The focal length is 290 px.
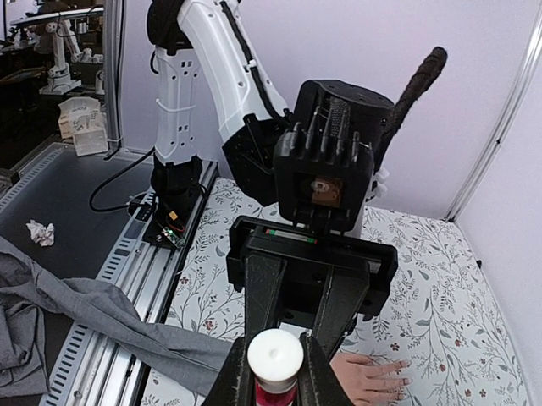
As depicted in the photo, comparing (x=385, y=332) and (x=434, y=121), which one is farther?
(x=434, y=121)

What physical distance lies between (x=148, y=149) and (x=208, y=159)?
173 mm

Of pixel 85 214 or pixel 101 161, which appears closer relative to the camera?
pixel 85 214

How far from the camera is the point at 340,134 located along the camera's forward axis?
0.096m

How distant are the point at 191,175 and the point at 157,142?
84 millimetres

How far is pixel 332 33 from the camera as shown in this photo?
54.3 cm

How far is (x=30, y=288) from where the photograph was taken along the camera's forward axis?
32.2 centimetres

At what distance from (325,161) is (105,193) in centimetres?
62.8

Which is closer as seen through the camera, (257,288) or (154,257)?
(257,288)

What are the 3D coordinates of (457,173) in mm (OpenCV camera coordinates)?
(538, -80, 717)

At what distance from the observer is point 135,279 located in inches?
17.17

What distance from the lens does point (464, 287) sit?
55.0cm

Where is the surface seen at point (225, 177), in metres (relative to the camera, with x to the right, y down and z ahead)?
(-0.126, -0.065, 0.773)

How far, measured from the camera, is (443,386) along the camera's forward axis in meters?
0.359

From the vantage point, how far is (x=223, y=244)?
1.779ft

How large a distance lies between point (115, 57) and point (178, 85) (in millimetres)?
359

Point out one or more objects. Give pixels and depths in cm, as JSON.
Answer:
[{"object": "rail", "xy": [128, 280], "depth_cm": 43.1}]

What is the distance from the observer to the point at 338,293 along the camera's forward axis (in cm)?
13.3
